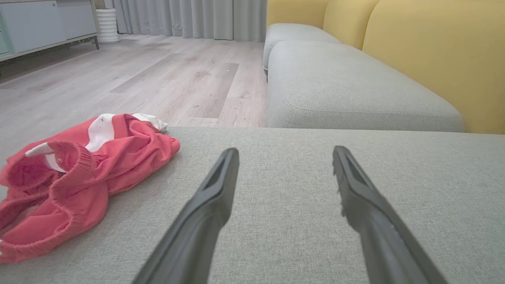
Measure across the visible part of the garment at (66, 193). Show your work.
Physical span ~ 9.7 cm
Edges: (37, 141), (87, 229)
Apparent span = sqrt((87 - 37)**2 + (229 - 141)**2) = 101 px
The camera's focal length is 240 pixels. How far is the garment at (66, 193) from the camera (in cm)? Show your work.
Depth = focal length * physical span / apparent span = 240 * 9.7 / 101 = 23.0 cm
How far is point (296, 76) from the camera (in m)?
0.837
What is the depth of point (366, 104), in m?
0.674
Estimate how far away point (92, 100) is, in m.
1.355
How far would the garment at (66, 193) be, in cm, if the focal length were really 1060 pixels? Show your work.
Depth = focal length * physical span / apparent span = 1060 * 9.7 / 101 = 101.8 cm
